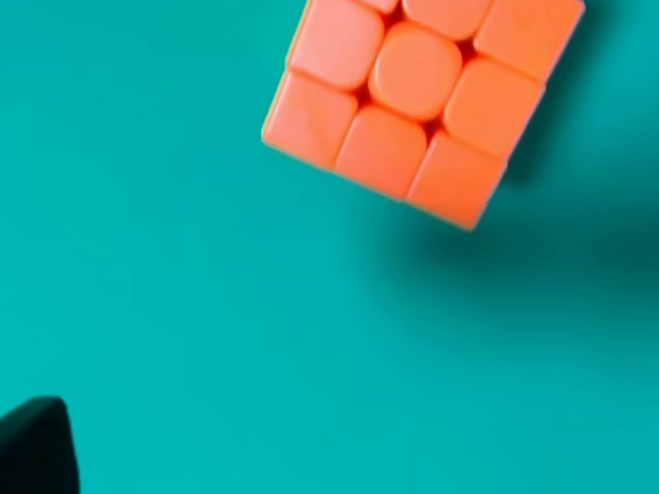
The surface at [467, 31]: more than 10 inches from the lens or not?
nope
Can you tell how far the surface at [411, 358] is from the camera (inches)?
The surface at [411, 358] sits about 10.1 inches away.
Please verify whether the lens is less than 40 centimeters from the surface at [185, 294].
yep
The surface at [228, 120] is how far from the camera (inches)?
About 9.4 inches from the camera.
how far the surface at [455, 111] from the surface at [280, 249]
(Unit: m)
It's about 0.096 meters.
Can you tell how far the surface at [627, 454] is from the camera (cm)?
Close to 10.7 centimeters.
